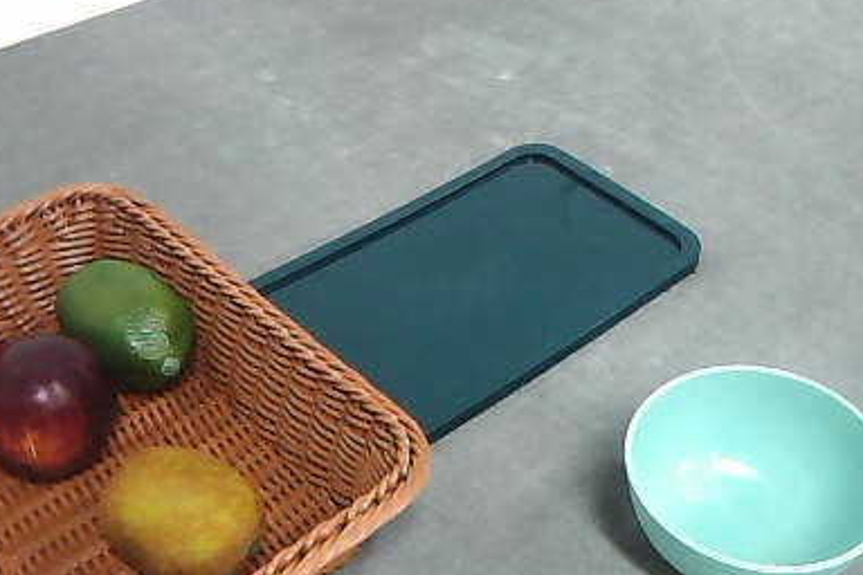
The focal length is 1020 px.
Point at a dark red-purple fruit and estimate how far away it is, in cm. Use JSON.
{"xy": [46, 403], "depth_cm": 46.0}
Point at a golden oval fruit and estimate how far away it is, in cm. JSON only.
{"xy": [180, 517], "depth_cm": 42.7}
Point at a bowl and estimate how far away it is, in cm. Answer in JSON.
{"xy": [765, 479], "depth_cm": 50.7}
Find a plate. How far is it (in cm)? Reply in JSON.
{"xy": [473, 284], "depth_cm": 60.7}
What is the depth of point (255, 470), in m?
0.50
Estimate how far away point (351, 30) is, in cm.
81.7
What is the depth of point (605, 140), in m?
0.72
